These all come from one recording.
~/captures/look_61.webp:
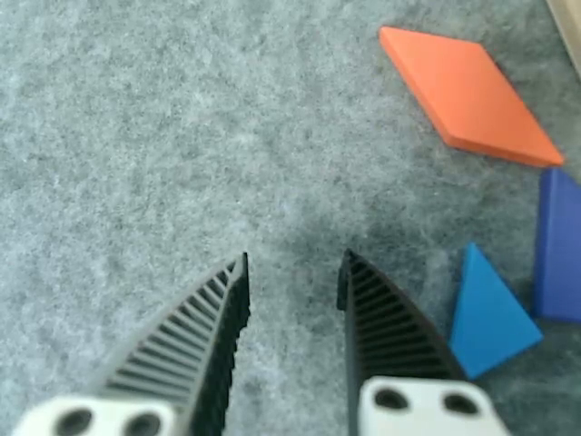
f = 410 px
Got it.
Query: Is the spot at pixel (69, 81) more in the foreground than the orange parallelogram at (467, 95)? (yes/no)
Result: no
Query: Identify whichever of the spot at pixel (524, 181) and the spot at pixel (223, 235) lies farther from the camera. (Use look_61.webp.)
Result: Probably the spot at pixel (223, 235).
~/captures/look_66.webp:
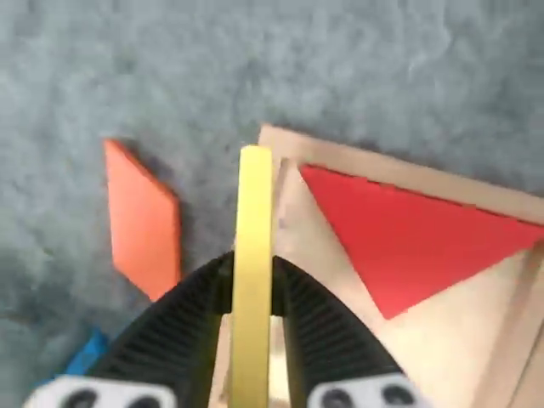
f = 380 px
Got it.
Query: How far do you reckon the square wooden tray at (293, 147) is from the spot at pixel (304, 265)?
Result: It comes to 1.8 inches.
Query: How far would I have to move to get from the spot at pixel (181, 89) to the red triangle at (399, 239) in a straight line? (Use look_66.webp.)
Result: Roughly 4.0 inches.
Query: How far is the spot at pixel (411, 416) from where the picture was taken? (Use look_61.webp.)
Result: The depth is 2.7 inches.
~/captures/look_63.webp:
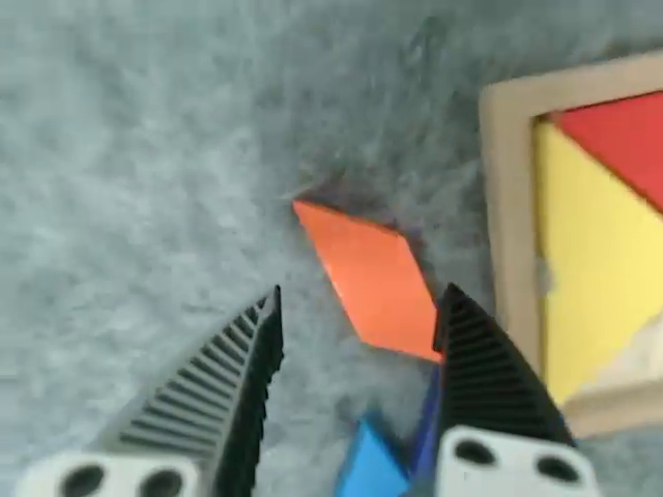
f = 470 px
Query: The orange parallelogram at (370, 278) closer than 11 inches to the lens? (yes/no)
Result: yes
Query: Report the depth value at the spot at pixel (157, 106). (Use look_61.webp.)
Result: It's 6.9 inches away.
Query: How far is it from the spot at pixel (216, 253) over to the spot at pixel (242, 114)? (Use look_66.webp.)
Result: The distance is about 2.3 inches.
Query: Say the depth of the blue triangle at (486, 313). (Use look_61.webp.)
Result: Depth: 5.0 inches.
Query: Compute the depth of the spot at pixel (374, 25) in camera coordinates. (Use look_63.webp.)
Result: It's about 5.0 inches away.
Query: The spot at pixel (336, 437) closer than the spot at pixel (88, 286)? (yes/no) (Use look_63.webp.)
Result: no
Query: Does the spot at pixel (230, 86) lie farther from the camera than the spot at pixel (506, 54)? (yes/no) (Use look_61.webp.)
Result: yes
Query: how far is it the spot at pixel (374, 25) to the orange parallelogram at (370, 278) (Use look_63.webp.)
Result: Best guess: 2.7 inches.
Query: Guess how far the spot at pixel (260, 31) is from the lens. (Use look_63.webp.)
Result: Looks like 4.9 inches.
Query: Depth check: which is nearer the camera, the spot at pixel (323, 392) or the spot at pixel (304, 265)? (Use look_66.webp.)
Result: The closer one is the spot at pixel (323, 392).
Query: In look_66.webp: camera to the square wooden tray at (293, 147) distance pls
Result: About 5.5 inches.
